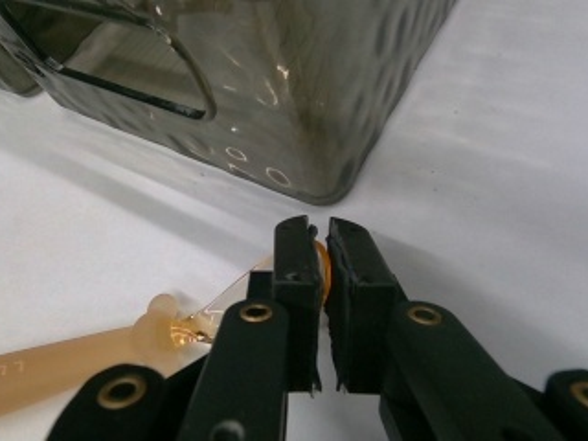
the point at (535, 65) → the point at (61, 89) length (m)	0.180
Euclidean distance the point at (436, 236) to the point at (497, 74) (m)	0.067
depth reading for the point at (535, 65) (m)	0.140
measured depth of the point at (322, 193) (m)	0.125
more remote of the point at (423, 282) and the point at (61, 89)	point at (61, 89)
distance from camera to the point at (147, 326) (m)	0.106
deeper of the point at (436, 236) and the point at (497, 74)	point at (497, 74)
